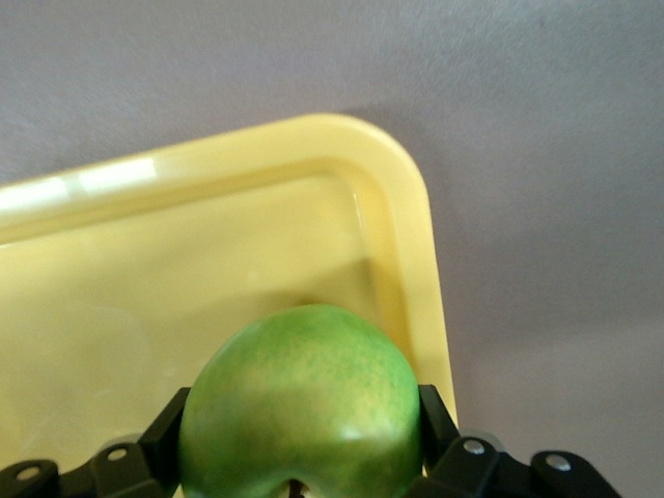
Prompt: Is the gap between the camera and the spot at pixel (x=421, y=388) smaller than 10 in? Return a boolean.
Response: True

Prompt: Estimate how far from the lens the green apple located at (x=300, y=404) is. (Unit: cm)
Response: 11.0

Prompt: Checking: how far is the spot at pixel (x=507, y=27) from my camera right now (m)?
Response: 0.148

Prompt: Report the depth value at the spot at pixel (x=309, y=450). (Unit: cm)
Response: 10.7

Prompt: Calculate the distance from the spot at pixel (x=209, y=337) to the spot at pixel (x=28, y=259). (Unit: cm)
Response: 8.4

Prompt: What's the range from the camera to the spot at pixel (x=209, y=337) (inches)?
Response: 7.3

